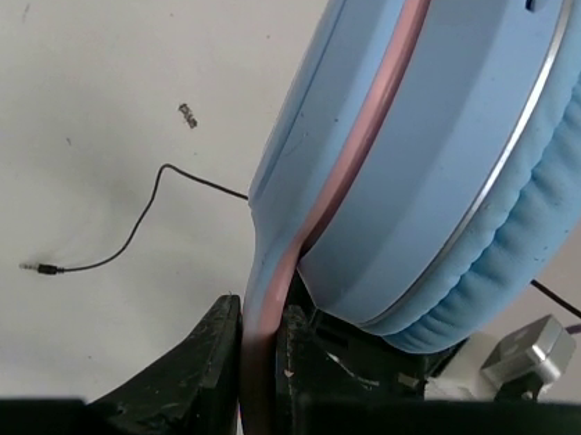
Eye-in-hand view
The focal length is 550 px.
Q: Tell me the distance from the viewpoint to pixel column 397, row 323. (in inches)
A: 4.5
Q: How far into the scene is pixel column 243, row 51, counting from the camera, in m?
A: 0.598
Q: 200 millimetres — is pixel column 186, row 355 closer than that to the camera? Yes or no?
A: yes
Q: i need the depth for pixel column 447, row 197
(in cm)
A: 9.5
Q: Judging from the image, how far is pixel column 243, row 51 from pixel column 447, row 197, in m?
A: 0.538
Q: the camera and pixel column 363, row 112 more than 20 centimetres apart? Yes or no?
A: no
